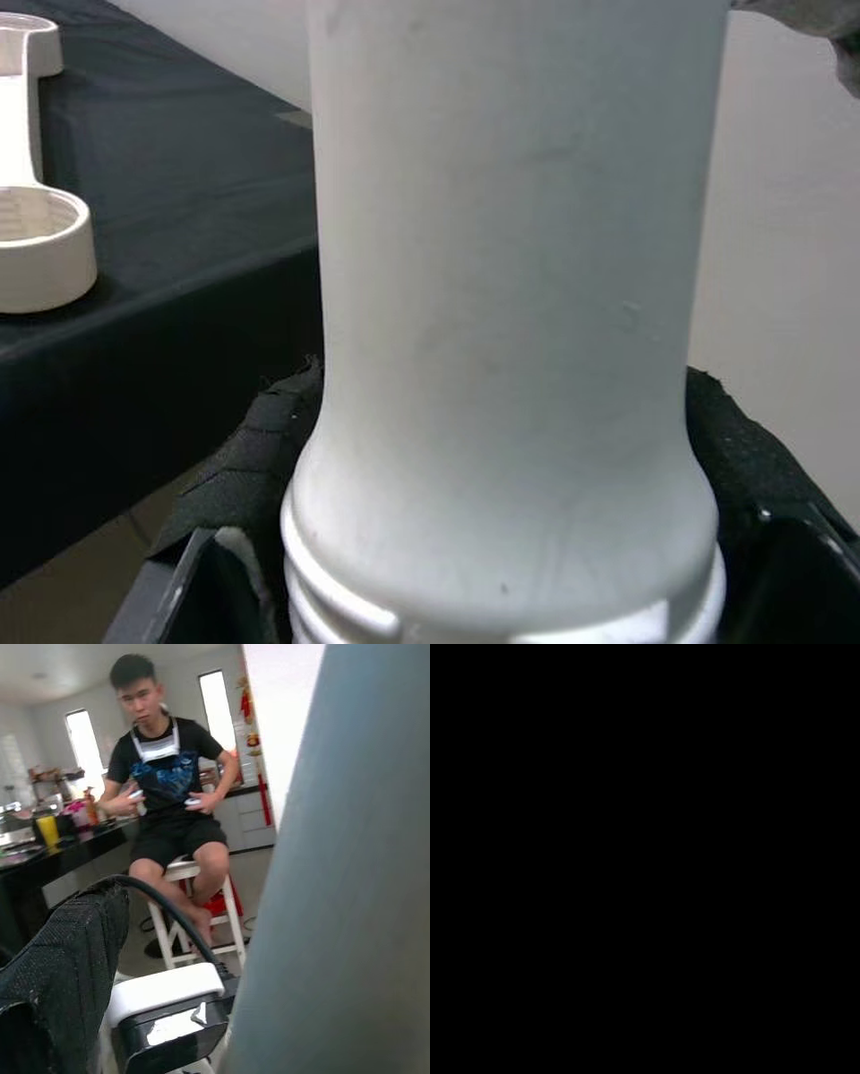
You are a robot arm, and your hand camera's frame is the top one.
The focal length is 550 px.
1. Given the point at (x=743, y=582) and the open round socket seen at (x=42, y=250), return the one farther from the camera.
The open round socket seen at (x=42, y=250).
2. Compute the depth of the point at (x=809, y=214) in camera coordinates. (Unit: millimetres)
~354 mm.
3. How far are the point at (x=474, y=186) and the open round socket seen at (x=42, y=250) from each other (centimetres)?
~24.9 cm.
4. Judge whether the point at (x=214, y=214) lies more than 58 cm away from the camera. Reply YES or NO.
NO.
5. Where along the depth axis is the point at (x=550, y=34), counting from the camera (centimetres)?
~4.5 cm.
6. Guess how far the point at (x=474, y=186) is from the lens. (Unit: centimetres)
~4.9 cm.
